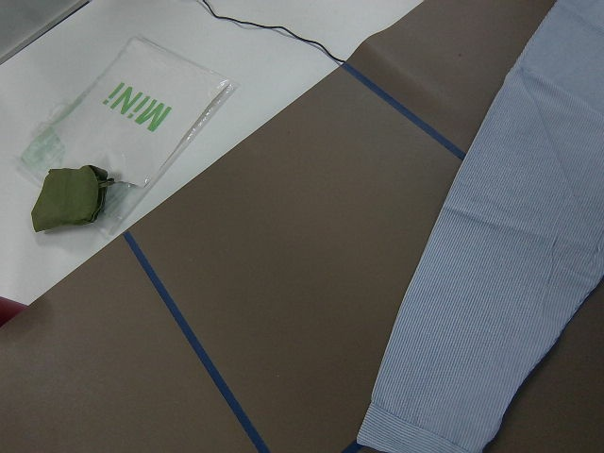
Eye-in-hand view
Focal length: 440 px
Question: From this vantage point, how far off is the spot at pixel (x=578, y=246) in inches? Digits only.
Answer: 18.9

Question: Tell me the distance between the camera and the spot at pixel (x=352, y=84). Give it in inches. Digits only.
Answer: 25.0

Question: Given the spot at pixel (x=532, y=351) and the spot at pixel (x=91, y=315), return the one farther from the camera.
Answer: spot at pixel (x=91, y=315)

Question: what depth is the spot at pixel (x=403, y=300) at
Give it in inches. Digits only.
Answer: 19.4

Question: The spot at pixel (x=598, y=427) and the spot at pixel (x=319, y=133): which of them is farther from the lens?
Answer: spot at pixel (x=319, y=133)

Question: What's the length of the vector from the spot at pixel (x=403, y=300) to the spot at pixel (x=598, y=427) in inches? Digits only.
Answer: 8.4

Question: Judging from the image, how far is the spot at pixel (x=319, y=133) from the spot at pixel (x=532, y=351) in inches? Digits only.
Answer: 14.6

